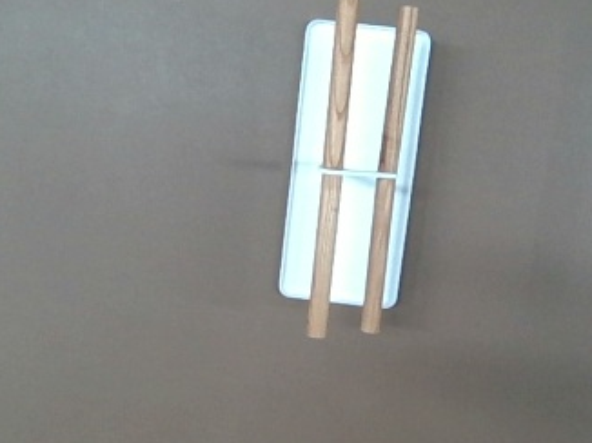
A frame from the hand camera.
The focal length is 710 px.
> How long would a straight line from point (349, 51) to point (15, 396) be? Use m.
0.45 meters.
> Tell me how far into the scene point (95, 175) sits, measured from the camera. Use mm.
640 millimeters.
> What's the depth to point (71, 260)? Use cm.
65 centimeters.
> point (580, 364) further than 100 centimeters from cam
No.
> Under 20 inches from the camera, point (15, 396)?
No.
